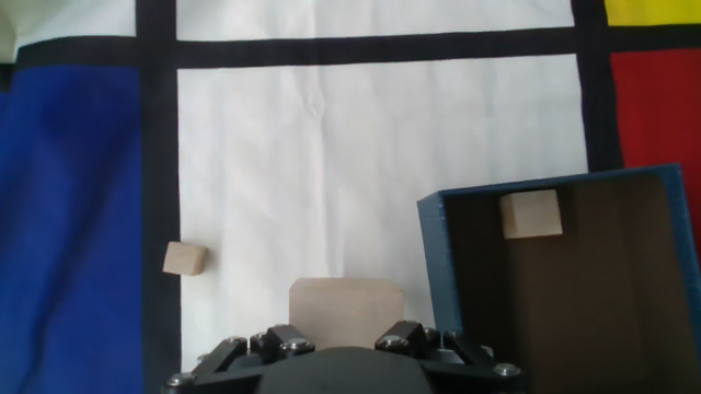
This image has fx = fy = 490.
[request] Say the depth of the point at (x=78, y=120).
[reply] 341 millimeters.
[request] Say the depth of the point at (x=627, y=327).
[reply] 349 millimeters.
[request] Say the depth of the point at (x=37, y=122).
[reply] 335 millimeters.
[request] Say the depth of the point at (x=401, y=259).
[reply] 350 millimeters.
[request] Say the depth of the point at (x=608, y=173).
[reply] 296 millimeters.
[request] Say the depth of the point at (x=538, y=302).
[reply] 348 millimeters.
